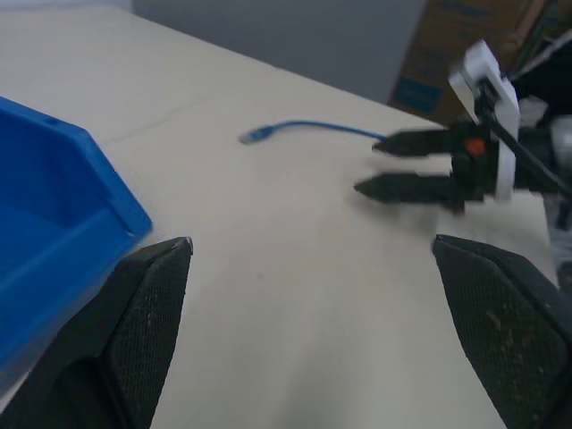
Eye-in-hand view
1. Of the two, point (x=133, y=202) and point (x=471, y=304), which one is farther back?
Point (x=133, y=202)
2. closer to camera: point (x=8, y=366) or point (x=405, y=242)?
Point (x=8, y=366)
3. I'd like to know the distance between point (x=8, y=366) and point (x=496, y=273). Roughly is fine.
8 in
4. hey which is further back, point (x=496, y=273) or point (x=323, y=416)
Point (x=323, y=416)
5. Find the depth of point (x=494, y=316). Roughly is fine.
3 in
